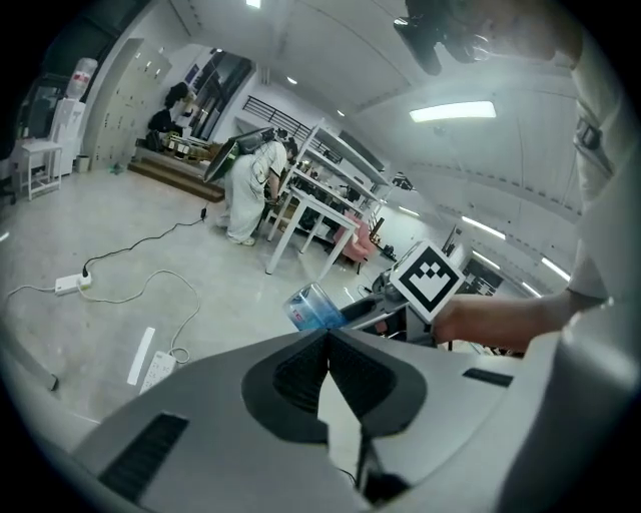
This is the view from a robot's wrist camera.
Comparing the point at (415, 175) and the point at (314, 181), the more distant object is the point at (415, 175).
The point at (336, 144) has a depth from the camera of 7.9 feet.
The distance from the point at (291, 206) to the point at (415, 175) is 11.3 feet.
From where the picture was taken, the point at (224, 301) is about 2.7 feet away.
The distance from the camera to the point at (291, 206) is 8.5 feet.
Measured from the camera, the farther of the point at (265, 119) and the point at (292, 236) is the point at (265, 119).
